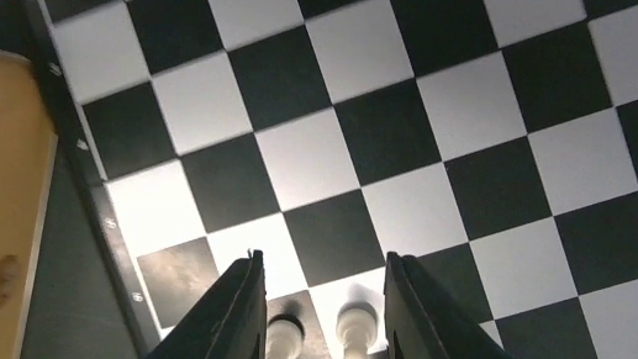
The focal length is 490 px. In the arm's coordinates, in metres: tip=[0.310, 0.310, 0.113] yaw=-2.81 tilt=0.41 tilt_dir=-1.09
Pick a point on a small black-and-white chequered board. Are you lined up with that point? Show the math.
Small black-and-white chequered board: at (443, 62)
Where the gripper would land: (338, 191)
Offset right in the image: about 0.039 m
Offset up in the image: about 0.048 m
Image right, in the arm's axes = (cos(yaw), sin(yaw)) = (cos(-2.81), sin(-2.81)) = (-0.946, -0.326)
Image up, in the arm's axes = (-sin(yaw), cos(yaw)) = (0.326, -0.946)
Move = offset right * image right + offset up * image up = 0.039 * (-0.946, -0.326) + 0.048 * (0.326, -0.946) = (-0.021, -0.058) m
Target = tip + move = (0.310, 0.310) + (-0.021, -0.058) = (0.289, 0.252) m
Distance to move = sqrt((-0.021)^2 + (-0.058)^2) = 0.062 m
Lined up (within 0.02 m)? 0.062 >= 0.02, so no
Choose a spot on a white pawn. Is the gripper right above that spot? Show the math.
White pawn: at (356, 328)
Where the gripper would land: (338, 191)
Offset right in the image: about 0.007 m
Offset up in the image: about -0.053 m
Image right, in the arm's axes = (cos(yaw), sin(yaw)) = (cos(-2.81), sin(-2.81)) = (-0.946, -0.326)
Image up, in the arm's axes = (-sin(yaw), cos(yaw)) = (0.326, -0.946)
Move = offset right * image right + offset up * image up = 0.007 * (-0.946, -0.326) + (-0.053) * (0.326, -0.946) = (-0.024, 0.048) m
Target = tip + move = (0.310, 0.310) + (-0.024, 0.048) = (0.286, 0.358) m
Distance to move = sqrt((-0.024)^2 + 0.048^2) = 0.054 m
Lined up (within 0.02 m)? 0.054 >= 0.02, so no
